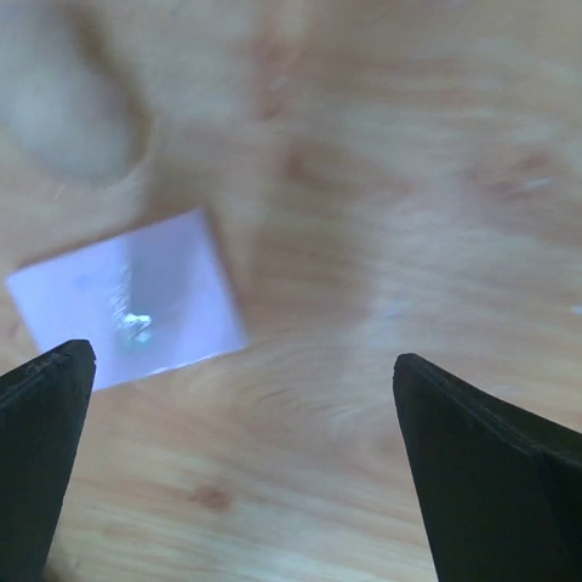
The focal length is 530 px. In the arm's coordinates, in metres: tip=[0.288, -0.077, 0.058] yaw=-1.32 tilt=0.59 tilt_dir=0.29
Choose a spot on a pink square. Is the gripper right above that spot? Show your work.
Pink square: at (127, 313)
Where the gripper would land: (246, 312)
Offset right in the image ~ -0.042 m
Offset up in the image ~ 0.000 m
Image right, in the arm's axes = (cos(yaw), sin(yaw)) = (cos(-1.32), sin(-1.32)) = (0.248, -0.969)
Image up, in the arm's axes = (-sin(yaw), cos(yaw)) = (0.969, 0.248)
Move = offset right * image right + offset up * image up = -0.042 * (0.248, -0.969) + 0.000 * (0.969, 0.248) = (-0.010, 0.041) m
New position = tip + move = (0.288, -0.077) + (-0.010, 0.041) = (0.278, -0.036) m
Length of the move = sqrt((-0.010)**2 + 0.041**2) = 0.042 m
Lined up (within 0.02 m)? 0.042 >= 0.02, so no
